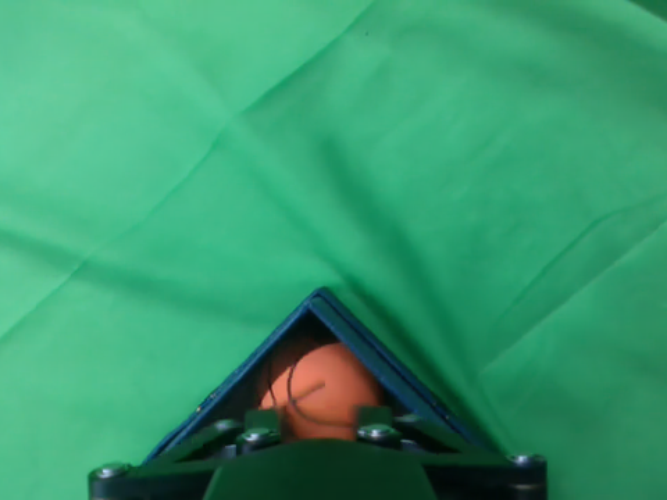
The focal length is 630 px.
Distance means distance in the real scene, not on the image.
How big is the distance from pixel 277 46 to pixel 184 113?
0.201ft

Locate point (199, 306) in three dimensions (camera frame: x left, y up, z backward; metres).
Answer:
(0.071, -0.030, -0.334)

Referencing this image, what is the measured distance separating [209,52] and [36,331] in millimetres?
176

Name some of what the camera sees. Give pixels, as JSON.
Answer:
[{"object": "basketball", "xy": [320, 393]}]

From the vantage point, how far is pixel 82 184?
0.338 meters

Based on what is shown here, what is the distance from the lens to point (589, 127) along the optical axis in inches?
12.76

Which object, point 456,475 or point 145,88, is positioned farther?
point 145,88

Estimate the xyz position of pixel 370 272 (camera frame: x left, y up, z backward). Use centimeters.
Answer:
(-1.9, -1.2, -32.9)

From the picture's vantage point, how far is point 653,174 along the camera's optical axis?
0.322 meters

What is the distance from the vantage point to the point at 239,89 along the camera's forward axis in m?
0.334

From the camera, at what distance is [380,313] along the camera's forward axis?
328 millimetres

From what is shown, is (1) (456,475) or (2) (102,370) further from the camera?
(2) (102,370)

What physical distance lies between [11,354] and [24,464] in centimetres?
5.9

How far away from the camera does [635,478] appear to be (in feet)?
1.052

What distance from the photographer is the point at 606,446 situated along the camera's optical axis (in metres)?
0.322

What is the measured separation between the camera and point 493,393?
0.325 m

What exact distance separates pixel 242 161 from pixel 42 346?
0.146m
